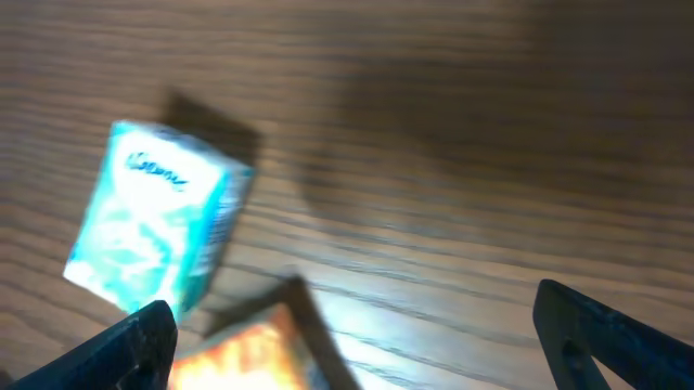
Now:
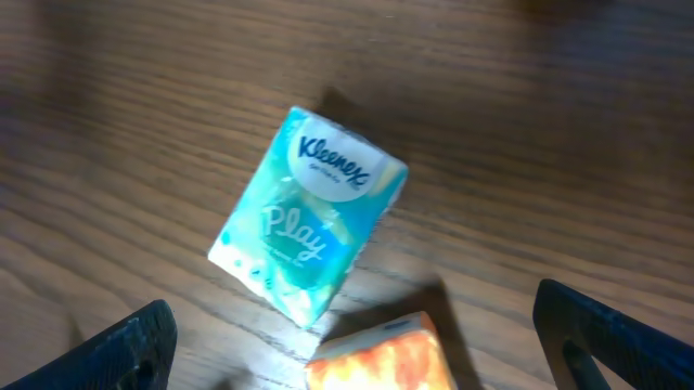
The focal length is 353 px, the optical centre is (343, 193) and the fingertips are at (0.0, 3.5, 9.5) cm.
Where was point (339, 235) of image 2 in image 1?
[174, 242]
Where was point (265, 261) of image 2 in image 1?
[112, 274]
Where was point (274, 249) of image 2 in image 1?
[118, 262]
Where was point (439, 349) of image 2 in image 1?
[283, 339]
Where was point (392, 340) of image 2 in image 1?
[235, 335]
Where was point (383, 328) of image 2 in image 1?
[237, 323]
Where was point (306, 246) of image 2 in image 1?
[146, 256]
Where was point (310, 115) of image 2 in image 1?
[137, 127]
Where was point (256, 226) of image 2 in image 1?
[98, 242]
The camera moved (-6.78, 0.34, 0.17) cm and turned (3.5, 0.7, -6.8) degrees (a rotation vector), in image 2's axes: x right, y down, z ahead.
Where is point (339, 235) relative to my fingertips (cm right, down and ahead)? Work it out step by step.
In image 1: (174, 242)
Lens distortion: small
Without the rotation = (174, 242) rotated by (-3.5, -0.7, 6.8) degrees = (161, 243)
Shift in x = 161 − 339 = -178 px
Pixels from centre = 161 − 343 = -182 px
Depth = (focal length × move right − pixels from centre × move ahead) / shift = (353 × (-6.78) − (-182) × 0.17) / (-178) = (-2393.34 − (-30.94)) / (-178) = -2362.4 / (-178) = 13.3 cm
Right of the camera = (x − centre x) × depth / focal length = (339 − 343) × 13.3 / 353 = -0.2 cm
Down from the camera = (y − centre y) × depth / focal length = (235 − 193) × 13.3 / 353 = 1.6 cm
Offset = (right, down, depth) − fingertips = (-0.2, 1.6, 13.3) − (0.0, 3.5, 9.5) = (-0.2, -1.9, 3.8) cm
If I closed now, would that point be between the fingertips? no
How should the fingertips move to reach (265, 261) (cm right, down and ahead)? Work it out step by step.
In image 1: (112, 274)
Lens distortion: small
Without the rotation = (112, 274) rotated by (-3.5, -0.7, 6.8) degrees = (93, 269)
Shift in x = 93 − 265 = -172 px
Pixels from centre = 93 − 343 = -250 px
Depth = (focal length × move right − pixels from centre × move ahead) / shift = (353 × (-6.78) − (-250) × 0.17) / (-172) = (-2393.34 − (-42.5)) / (-172) = -2350.84 / (-172) = 13.7 cm
Right of the camera = (x − centre x) × depth / focal length = (265 − 343) × 13.7 / 353 = -3.0 cm
Down from the camera = (y − centre y) × depth / focal length = (261 − 193) × 13.7 / 353 = 2.6 cm
Offset = (right, down, depth) − fingertips = (-3.0, 2.6, 13.7) − (0.0, 3.5, 9.5) = (-3.0, -0.9, 4.2) cm
If I closed now, would that point be between the fingertips? no
